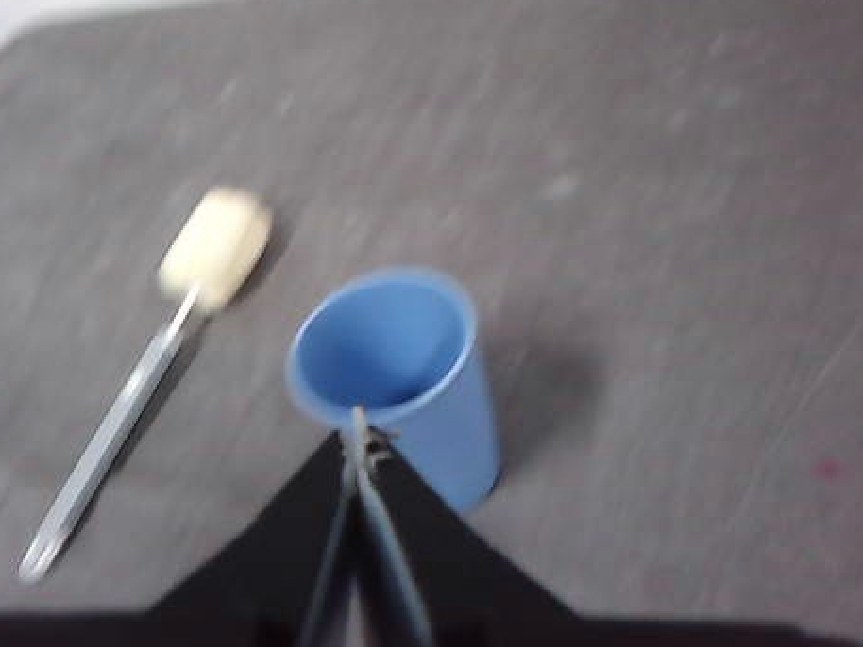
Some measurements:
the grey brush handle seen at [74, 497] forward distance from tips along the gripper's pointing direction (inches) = 12.1
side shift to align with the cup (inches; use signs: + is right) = 0.6
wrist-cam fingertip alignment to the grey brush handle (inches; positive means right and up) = (-6.5, -8.8)
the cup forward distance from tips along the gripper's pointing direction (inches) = 10.3
